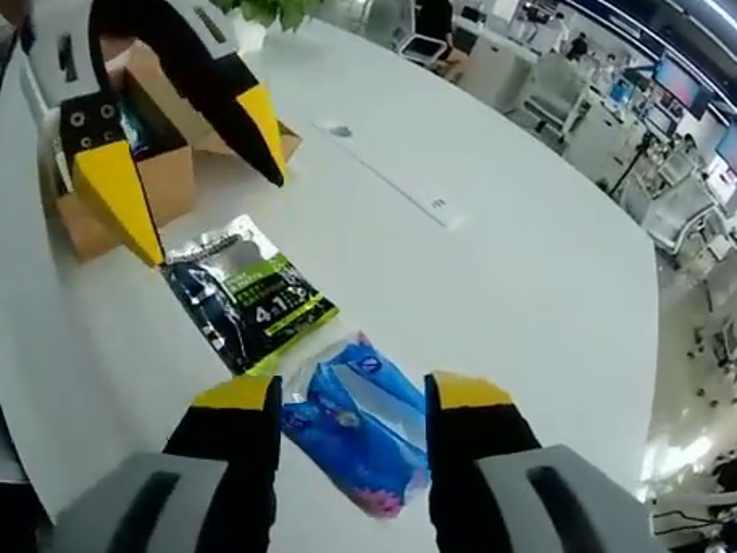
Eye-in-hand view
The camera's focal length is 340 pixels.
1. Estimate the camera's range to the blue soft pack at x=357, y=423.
0.225 meters
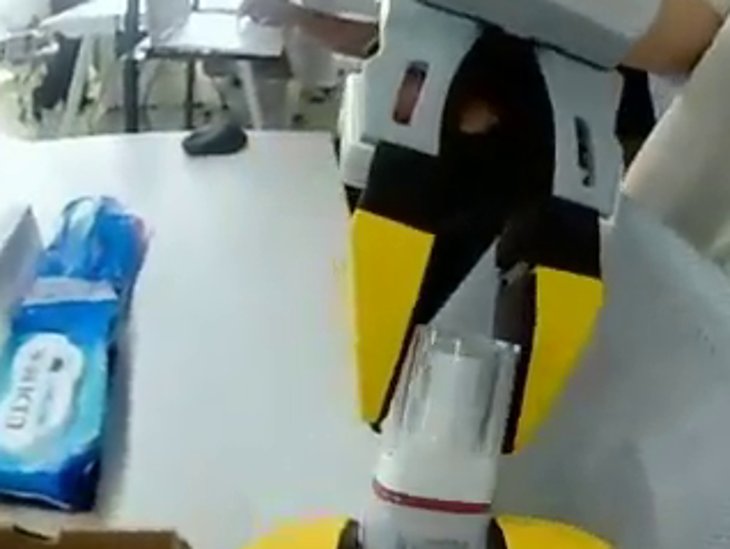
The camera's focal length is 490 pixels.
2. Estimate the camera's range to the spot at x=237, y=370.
0.382 meters
